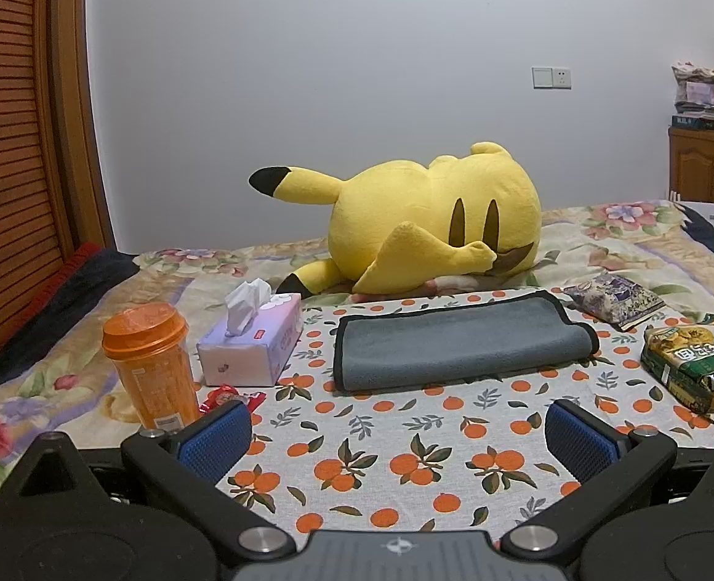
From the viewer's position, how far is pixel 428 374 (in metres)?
0.49

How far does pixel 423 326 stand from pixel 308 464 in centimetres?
28.0

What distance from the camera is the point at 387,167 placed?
822mm

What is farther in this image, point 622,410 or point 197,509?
point 622,410

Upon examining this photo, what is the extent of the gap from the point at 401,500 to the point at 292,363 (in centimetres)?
27.6

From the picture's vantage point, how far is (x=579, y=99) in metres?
1.69

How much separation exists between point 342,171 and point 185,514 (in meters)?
1.87

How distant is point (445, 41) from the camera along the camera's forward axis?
1.65 metres

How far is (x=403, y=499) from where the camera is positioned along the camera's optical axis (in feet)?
1.10

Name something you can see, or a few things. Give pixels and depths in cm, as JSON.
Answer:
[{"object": "tissue box", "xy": [250, 340], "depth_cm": 51.6}, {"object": "orange cup", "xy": [151, 365], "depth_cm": 36.9}, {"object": "noodle packet", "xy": [711, 365], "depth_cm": 35.9}, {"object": "yellow plush toy", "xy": [434, 229], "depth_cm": 78.2}, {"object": "purple snack bag", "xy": [616, 300], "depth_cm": 56.5}, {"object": "orange-print cloth", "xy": [397, 451], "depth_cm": 39.3}]

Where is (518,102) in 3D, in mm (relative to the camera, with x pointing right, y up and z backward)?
(660, 792, -1716)

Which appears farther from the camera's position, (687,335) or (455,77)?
(455,77)

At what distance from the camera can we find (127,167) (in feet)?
6.14

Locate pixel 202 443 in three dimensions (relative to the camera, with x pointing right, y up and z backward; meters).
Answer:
(-0.041, -0.039, -0.110)

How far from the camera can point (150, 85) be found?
174.0 centimetres

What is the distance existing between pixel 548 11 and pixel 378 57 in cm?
76.8

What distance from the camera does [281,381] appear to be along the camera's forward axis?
538 millimetres

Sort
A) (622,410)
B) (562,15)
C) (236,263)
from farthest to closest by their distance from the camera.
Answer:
(562,15) > (236,263) > (622,410)
